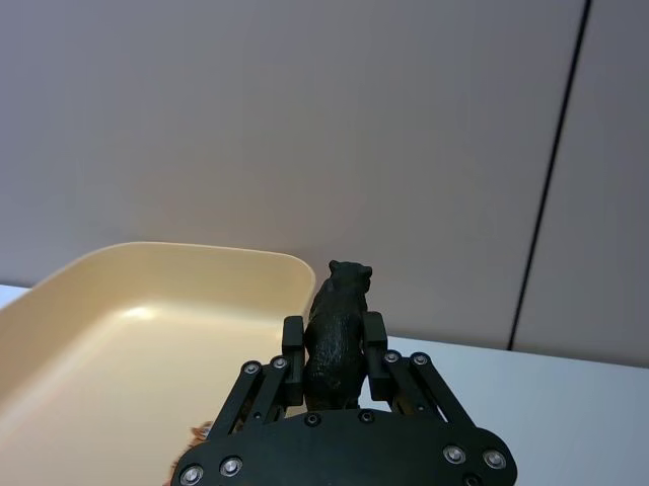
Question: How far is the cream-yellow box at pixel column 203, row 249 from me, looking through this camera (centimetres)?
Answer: 40.5

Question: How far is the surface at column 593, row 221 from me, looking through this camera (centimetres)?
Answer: 31.7

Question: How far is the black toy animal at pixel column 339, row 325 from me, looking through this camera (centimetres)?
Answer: 16.3

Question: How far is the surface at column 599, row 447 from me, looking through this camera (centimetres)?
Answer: 29.8

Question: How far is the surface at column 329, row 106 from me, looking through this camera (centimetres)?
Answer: 32.6

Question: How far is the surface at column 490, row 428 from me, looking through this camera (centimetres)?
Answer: 30.9

